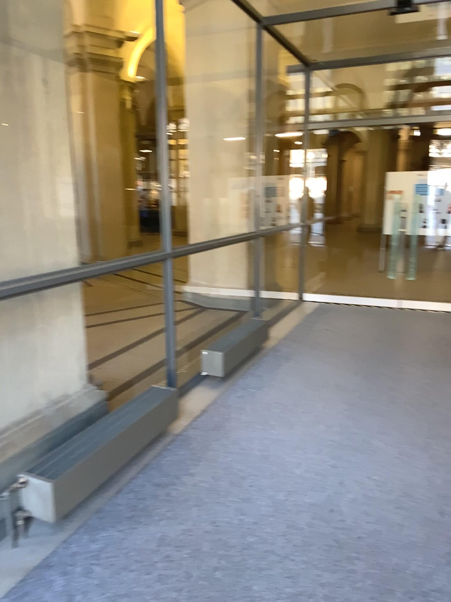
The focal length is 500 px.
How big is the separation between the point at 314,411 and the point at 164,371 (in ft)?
3.66

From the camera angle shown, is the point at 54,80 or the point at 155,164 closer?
the point at 54,80

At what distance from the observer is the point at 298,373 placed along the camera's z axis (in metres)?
4.32

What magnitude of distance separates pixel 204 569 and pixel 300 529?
1.64ft

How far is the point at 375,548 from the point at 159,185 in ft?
8.24

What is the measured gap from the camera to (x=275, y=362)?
461 centimetres

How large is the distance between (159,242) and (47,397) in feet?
4.16

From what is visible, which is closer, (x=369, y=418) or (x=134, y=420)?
(x=134, y=420)

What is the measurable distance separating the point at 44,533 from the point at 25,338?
111 centimetres

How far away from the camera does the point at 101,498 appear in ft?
8.43

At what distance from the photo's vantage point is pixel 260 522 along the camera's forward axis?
7.78ft

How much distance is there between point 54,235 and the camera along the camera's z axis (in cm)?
311

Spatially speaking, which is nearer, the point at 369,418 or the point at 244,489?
the point at 244,489

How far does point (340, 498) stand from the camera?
2.55 m

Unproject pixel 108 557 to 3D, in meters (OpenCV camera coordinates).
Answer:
(-0.50, 1.14, 2.16)

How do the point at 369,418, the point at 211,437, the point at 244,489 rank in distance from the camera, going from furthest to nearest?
1. the point at 369,418
2. the point at 211,437
3. the point at 244,489

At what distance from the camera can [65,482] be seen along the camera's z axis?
2.36 meters

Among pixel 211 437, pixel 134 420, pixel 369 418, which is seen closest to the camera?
pixel 134 420

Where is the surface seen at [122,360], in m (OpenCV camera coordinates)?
(-0.96, 0.61, 4.65)

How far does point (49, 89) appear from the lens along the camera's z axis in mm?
2984

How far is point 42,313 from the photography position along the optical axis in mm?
3059

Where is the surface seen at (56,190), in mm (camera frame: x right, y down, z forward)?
(-1056, -652, 3127)

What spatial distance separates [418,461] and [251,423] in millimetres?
1070
